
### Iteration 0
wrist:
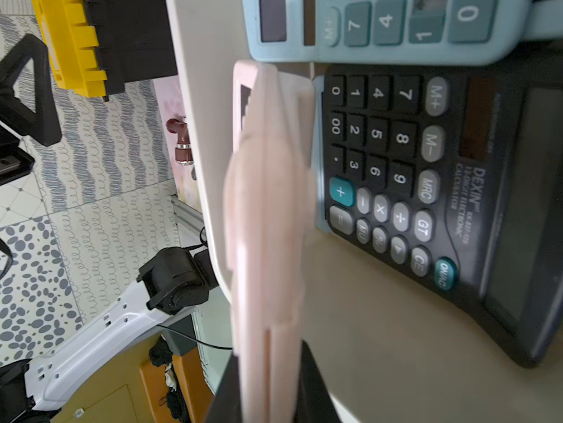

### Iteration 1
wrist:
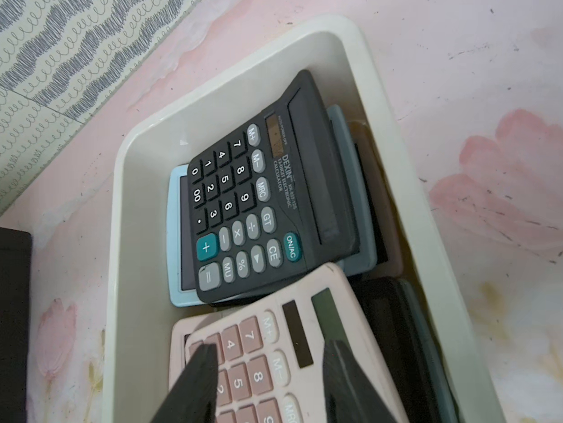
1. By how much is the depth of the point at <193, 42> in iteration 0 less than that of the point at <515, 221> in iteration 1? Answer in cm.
6.9
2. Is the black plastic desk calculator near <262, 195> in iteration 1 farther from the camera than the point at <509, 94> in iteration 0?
yes
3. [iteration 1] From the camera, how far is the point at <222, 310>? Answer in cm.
25.1
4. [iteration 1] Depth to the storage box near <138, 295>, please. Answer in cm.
22.9
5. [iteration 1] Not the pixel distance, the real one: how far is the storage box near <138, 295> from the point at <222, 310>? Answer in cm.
6.6
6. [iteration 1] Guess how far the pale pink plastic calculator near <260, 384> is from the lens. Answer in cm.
19.4
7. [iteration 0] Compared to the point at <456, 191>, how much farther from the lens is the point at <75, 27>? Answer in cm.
23.3
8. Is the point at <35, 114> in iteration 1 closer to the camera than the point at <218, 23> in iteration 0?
no
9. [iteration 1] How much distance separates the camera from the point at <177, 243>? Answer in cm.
26.2
